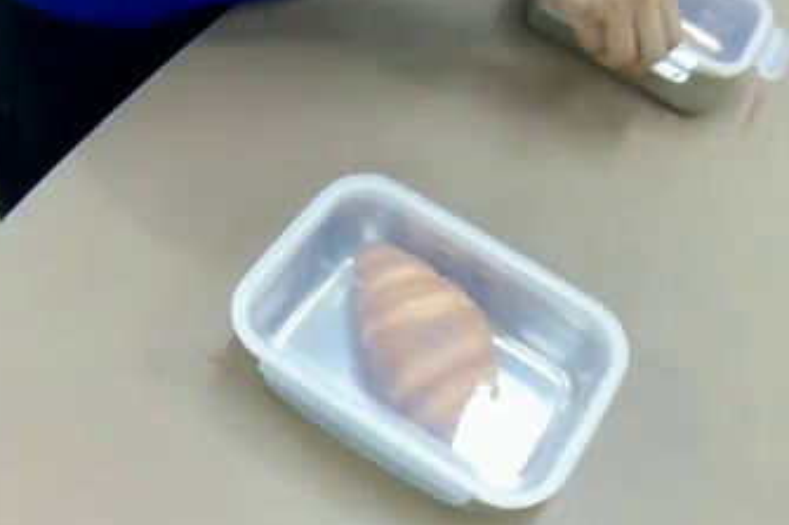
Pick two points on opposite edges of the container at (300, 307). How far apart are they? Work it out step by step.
Real size ~ 19.5 cm
Edges: (268, 250), (587, 442)
Size in the image = sqrt((587 - 268)**2 + (442 - 250)**2) = 372 px
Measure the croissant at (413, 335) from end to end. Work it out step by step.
Real size ~ 9.5 cm
Edges: (356, 278), (474, 397)
Size in the image = sqrt((474 - 356)**2 + (397 - 278)**2) = 168 px
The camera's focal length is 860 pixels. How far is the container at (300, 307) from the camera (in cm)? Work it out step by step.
Depth = focal length * real size / size in the image = 860 * 19.5 / 372 = 45.1 cm
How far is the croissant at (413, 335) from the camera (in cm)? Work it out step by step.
Depth = focal length * real size / size in the image = 860 * 9.5 / 168 = 48.6 cm
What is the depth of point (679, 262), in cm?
54.9
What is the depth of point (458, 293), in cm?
47.0
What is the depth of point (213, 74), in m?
0.577
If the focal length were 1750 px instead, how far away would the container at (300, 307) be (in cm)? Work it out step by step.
Depth = focal length * real size / size in the image = 1750 * 19.5 / 372 = 91.7 cm
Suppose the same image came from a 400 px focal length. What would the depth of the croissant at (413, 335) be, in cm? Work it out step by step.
Depth = focal length * real size / size in the image = 400 * 9.5 / 168 = 22.6 cm
